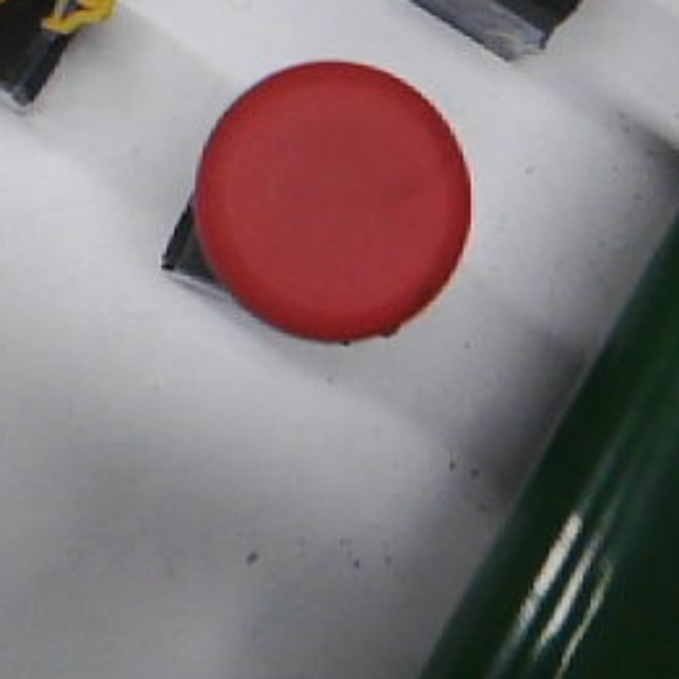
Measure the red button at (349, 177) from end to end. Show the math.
Actual size ≈ 3.7 cm
Edges: (257, 315), (409, 88)
Apparent size = √((409 - 257)² + (315 - 88)²) = 273 px
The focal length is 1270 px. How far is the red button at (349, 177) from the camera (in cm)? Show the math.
Distance = focal length · actual size / apparent size = 1270 · 3.7 / 273 = 17.2 cm
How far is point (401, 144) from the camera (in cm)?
17.4
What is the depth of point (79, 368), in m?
0.23
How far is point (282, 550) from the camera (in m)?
0.23
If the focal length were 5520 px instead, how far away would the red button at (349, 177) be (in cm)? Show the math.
Distance = focal length · actual size / apparent size = 5520 · 3.7 / 273 = 74.8 cm
